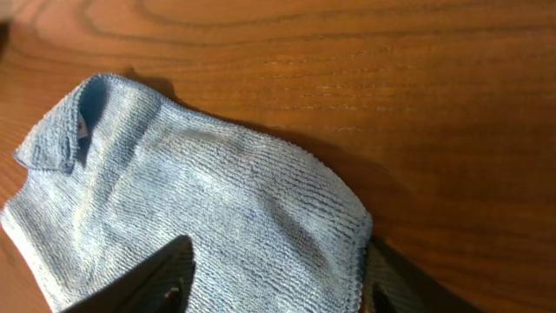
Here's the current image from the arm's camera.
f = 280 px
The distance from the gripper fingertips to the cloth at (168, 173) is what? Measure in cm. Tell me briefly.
Straight-line range from the fingertips to the cloth: 8.7 centimetres.
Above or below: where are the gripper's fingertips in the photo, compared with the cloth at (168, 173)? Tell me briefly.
The gripper's fingertips appear below the cloth at (168, 173) in the photo.
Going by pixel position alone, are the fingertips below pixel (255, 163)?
Yes.
